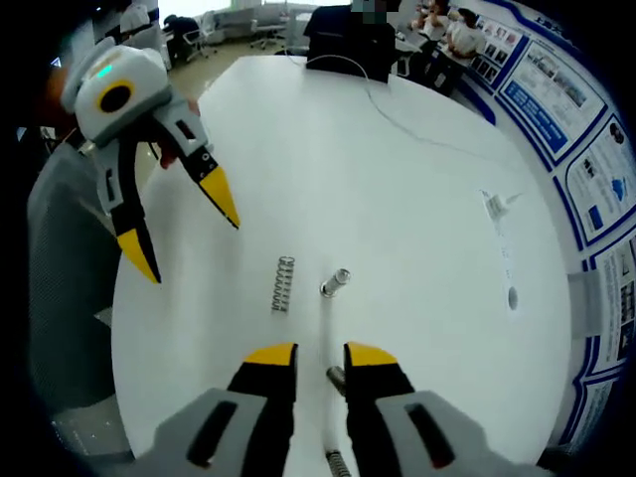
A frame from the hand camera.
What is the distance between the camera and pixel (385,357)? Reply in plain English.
Pixel (385,357) is at a depth of 80 millimetres.
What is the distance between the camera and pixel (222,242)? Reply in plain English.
Pixel (222,242) is at a depth of 204 millimetres.
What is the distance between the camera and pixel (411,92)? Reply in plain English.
Pixel (411,92) is at a depth of 446 millimetres.
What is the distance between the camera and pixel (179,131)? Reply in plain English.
Pixel (179,131) is at a depth of 116 millimetres.
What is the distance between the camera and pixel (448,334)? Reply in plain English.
Pixel (448,334) is at a depth of 205 millimetres.
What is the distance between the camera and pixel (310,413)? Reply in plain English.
Pixel (310,413) is at a depth of 153 millimetres.
